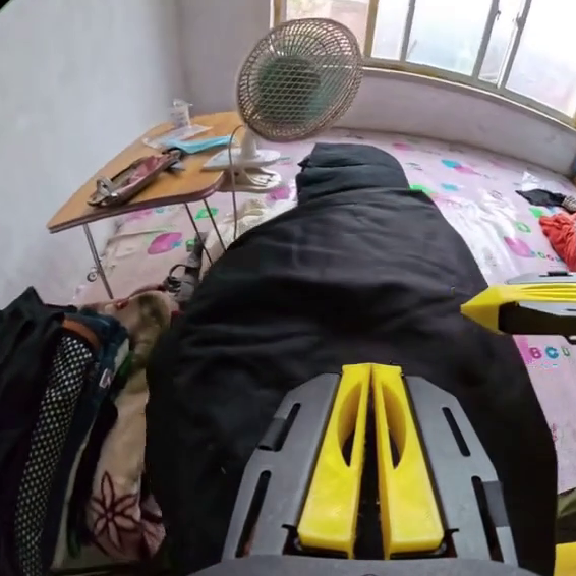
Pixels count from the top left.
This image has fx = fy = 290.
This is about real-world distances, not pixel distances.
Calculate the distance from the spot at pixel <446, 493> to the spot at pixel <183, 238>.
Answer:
139.7 cm.
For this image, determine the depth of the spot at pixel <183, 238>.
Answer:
131.7 cm.
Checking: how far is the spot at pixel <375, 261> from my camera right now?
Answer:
32.8 cm.
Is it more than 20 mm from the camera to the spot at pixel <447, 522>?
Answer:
Yes.
